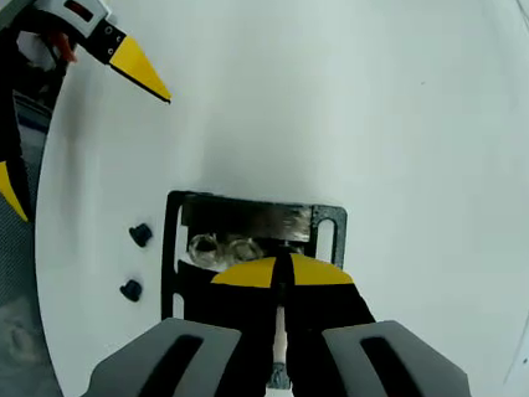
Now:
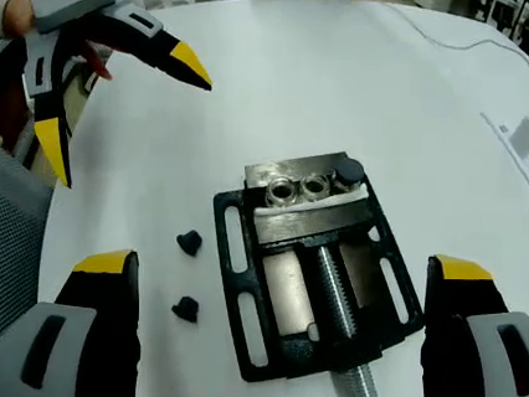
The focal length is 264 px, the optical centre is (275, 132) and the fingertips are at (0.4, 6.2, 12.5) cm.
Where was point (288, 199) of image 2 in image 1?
[212, 255]
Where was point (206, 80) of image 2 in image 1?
[163, 94]
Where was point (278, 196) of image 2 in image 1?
[202, 250]
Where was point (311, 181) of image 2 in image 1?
[241, 247]
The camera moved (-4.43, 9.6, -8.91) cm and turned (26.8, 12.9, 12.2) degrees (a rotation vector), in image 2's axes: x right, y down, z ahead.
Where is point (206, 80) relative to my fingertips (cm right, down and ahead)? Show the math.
Match in image 1: (163, 94)
Lens distortion: small
Corrected for the turn = (163, 94) rotated by (-26.8, -12.9, -12.2) degrees = (79, 263)
Disparity in y = 263 - 80 = 183 px
Pixels from centre = 263 - 132 = 131 px
Depth = (focal length · move down - pixels from centre · move ahead) / disparity = (264 · 9.6 - 131 · (-8.91)) / 183 = (2534.4 - (-1167.21)) / 183 = 3701.61 / 183 = 20.2 cm
Right of the camera ≈ -5.5 cm
Down from the camera ≈ -4.1 cm
Offset = (right, down, depth) - fingertips = (-5.5, -4.1, 20.2) - (0.4, 6.2, 12.5) = (-5.9, -10.3, 7.7) cm
Would closing now pinch that exact spot? no
